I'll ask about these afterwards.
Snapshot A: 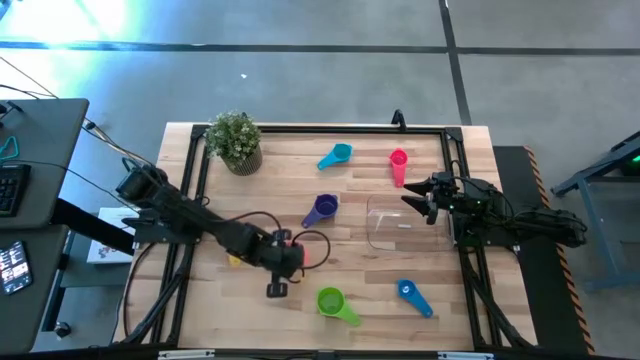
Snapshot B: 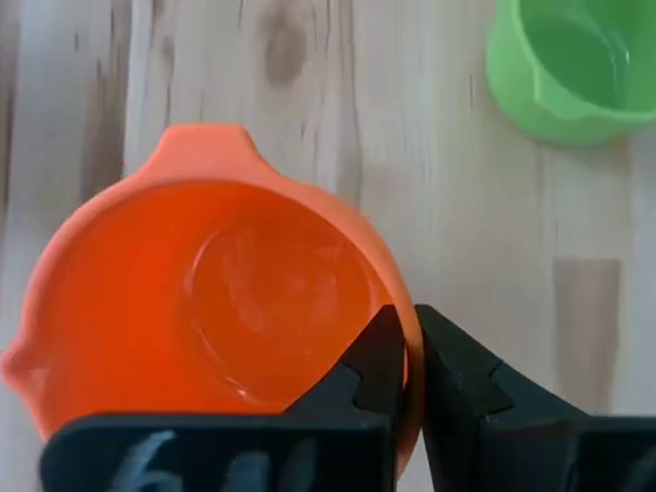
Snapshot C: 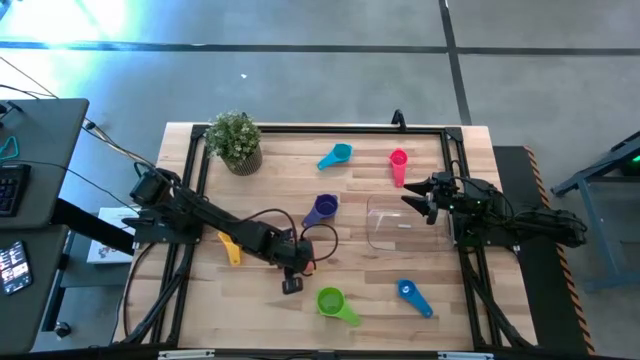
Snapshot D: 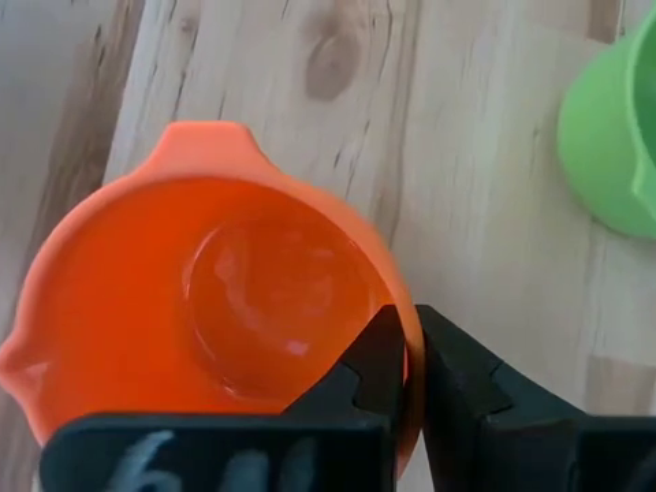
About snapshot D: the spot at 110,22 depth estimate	155 millimeters
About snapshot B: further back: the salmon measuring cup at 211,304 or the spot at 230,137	the salmon measuring cup at 211,304
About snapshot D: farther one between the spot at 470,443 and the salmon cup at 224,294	the salmon cup at 224,294
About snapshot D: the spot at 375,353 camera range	77 millimeters
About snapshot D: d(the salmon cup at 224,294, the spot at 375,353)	71 millimeters
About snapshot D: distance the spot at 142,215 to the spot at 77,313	27 millimeters
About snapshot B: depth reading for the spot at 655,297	183 millimeters
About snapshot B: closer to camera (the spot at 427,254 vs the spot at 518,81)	the spot at 518,81
